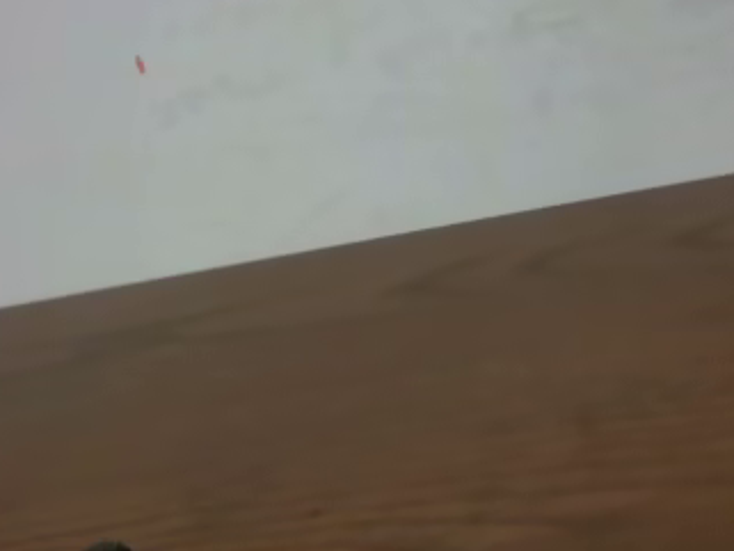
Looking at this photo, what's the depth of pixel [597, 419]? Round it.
about 14 inches
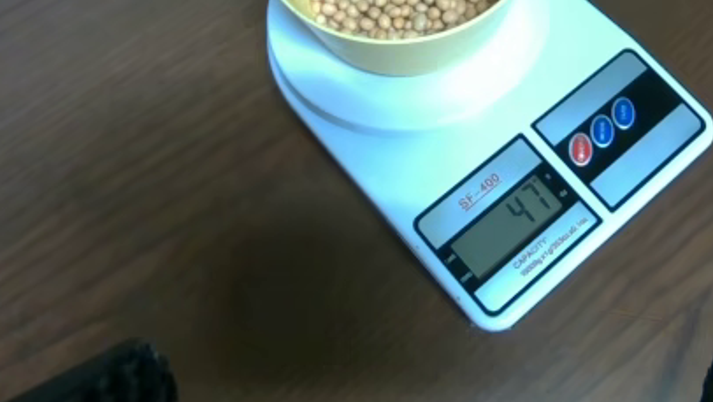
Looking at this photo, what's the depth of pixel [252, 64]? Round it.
about 13 inches
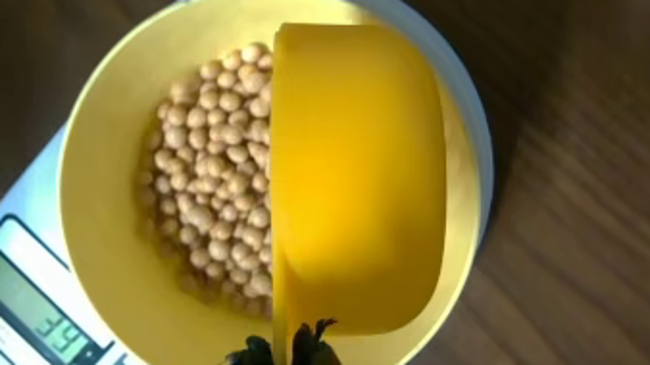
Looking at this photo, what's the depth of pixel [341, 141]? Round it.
about 4 inches
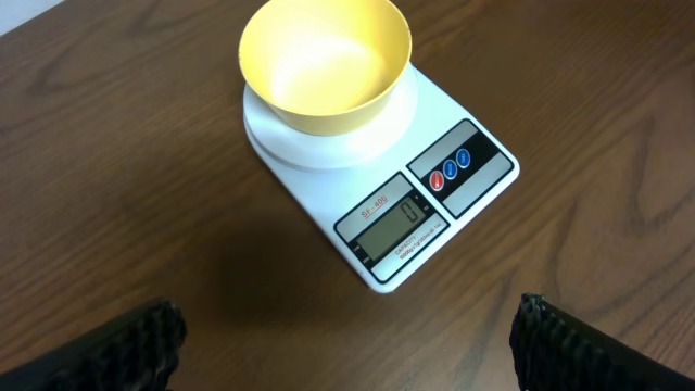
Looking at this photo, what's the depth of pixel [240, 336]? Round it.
about 10 inches
